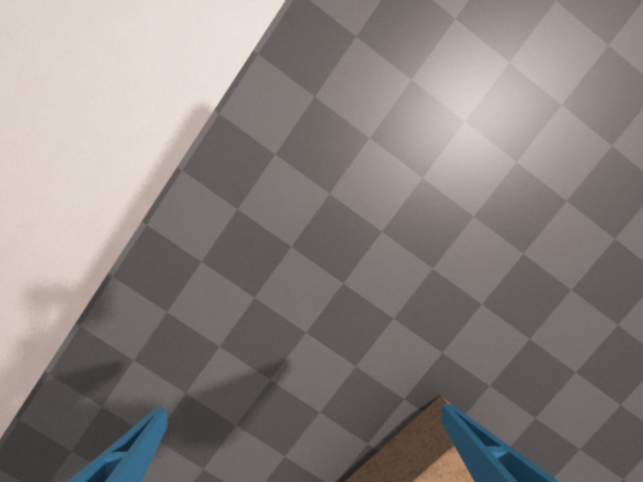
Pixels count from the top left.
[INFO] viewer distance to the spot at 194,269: 9.0 inches
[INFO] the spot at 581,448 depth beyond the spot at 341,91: 2.0 inches
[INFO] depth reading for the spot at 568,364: 10.3 inches
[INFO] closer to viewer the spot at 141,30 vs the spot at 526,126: the spot at 526,126
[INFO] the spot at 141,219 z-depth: 32.5 inches
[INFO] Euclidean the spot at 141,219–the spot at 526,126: 32.8 inches
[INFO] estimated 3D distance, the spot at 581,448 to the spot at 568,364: 2.7 inches
